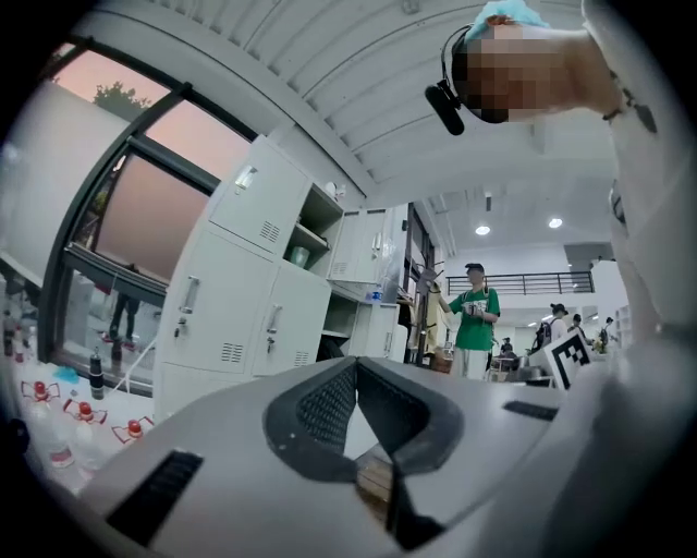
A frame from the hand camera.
camera-nearest of the spot at pixel [202, 338] and the green shirt located at [475, 323]: The spot at pixel [202, 338]
viewer distance to the spot at pixel [322, 307]: 0.8 m
depth of the spot at pixel [313, 145]: 1.3 m
nearer item, the spot at pixel [415, 159] vs the spot at pixel [358, 367]: The spot at pixel [358, 367]
distance between the spot at pixel [415, 159] and the green shirt located at [475, 323]: 1.7 m
distance from the spot at pixel [296, 135] to the spot at pixel [313, 145]: 0.2 m
camera range to the spot at pixel [296, 135]: 1.1 m
the spot at pixel [477, 231] depth (from camera): 4.7 m
